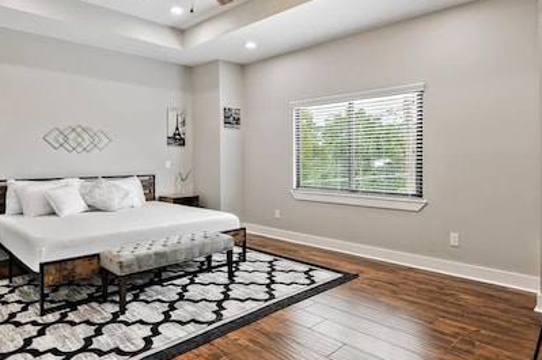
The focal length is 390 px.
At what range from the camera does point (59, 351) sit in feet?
8.40

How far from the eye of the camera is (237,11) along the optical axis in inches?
180

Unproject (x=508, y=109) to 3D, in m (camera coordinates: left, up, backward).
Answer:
(-2.24, 0.67, -3.56)

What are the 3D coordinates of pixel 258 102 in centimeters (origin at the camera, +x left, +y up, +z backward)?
(18, 123, -610)

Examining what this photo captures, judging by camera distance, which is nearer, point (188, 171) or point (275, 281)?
point (275, 281)

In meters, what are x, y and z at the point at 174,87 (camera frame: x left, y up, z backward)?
(1.56, 1.52, -6.36)

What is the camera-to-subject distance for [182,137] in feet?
21.3

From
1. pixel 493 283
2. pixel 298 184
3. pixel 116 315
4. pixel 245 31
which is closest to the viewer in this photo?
pixel 116 315

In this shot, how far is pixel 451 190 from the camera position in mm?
4002

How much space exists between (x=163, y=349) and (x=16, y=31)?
4348 millimetres

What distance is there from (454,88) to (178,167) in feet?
14.2

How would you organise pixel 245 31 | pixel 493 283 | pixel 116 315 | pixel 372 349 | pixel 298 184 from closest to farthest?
pixel 372 349 < pixel 116 315 < pixel 493 283 < pixel 245 31 < pixel 298 184

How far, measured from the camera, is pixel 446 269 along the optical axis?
4070 millimetres

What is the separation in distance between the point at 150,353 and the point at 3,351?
0.93 meters

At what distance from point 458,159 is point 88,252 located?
3.59 m

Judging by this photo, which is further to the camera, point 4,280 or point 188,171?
point 188,171

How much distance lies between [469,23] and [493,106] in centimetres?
88

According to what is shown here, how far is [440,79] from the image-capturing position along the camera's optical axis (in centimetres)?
402

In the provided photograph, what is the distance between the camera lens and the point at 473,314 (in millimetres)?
3019

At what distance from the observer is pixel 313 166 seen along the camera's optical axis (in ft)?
17.8

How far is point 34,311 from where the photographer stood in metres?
3.18

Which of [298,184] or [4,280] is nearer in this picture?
[4,280]

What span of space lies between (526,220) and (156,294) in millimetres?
3403
